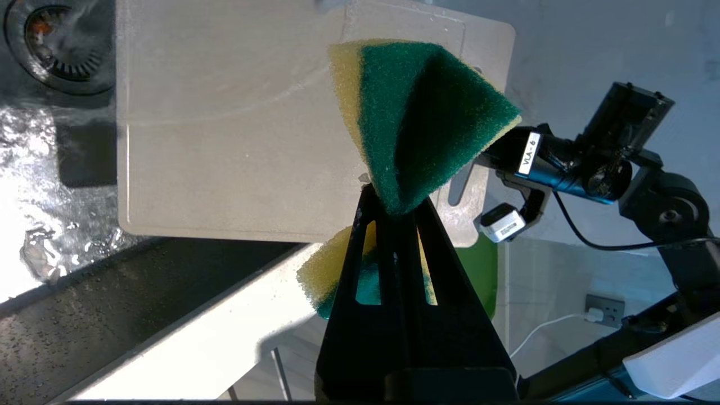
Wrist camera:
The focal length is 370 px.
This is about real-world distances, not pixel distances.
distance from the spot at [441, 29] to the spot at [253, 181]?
24.7 centimetres.
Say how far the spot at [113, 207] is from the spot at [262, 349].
28.3 centimetres.
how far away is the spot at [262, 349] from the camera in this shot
42.8 centimetres.
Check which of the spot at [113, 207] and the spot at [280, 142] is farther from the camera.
The spot at [113, 207].
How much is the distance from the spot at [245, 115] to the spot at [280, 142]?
4.0 centimetres.
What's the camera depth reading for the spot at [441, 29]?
37.7 centimetres.
